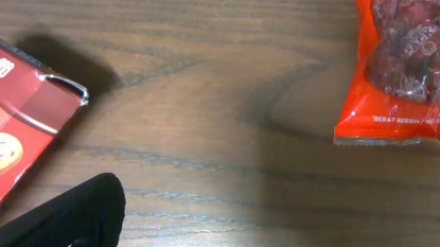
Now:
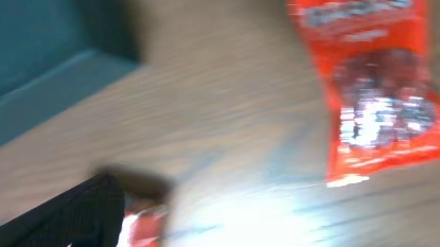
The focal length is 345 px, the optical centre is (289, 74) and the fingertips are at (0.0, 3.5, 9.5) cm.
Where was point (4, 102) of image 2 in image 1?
out of view
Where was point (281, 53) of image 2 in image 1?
out of view
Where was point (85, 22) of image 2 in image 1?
out of view
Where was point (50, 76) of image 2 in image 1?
out of view
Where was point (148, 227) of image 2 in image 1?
[52, 103]
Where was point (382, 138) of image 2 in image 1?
[422, 91]
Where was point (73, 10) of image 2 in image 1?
out of view
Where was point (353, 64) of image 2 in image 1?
out of view
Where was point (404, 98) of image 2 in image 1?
out of view
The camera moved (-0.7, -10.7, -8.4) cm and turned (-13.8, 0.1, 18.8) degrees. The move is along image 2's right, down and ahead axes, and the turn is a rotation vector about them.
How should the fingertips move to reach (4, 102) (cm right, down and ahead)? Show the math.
Match in image 1: out of view, so can't triangulate
Estimated depth ~ 23.7 cm
Right of the camera ~ -19.8 cm
Down from the camera ~ 1.9 cm
From the fingertips = (right, down, depth) - fingertips = (-19.8, 1.9, 23.7) - (0.0, 3.5, 9.5) = (-19.8, -1.6, 14.2) cm
If I closed now, would that point be between the fingertips? no
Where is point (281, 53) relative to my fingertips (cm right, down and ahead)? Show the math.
Match in image 1: out of view, so can't triangulate
Estimated depth ~ 30.7 cm
Right of the camera = (x - centre x) * depth / focal length = (281 - 289) * 30.7 / 345 = -0.7 cm
Down from the camera = (y - centre y) * depth / focal length = (53 - 74) * 30.7 / 345 = -1.9 cm
From the fingertips = (right, down, depth) - fingertips = (-0.7, -1.9, 30.7) - (0.0, 3.5, 9.5) = (-0.7, -5.4, 21.2) cm
If I closed now, would that point be between the fingertips? no
